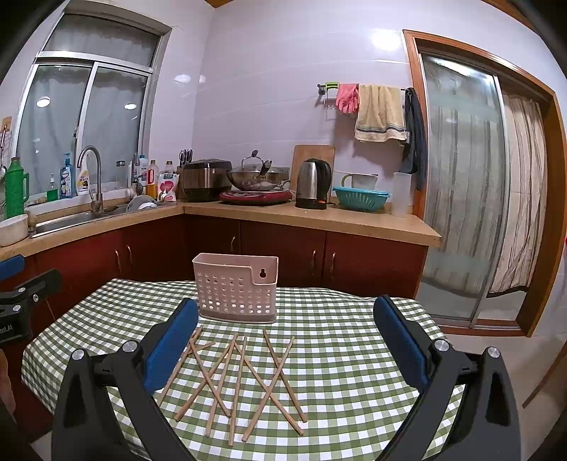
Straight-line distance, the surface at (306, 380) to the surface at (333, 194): 43.0 in.
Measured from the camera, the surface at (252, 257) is 19.3 in away.
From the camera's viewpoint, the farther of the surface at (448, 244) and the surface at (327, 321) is the surface at (448, 244).
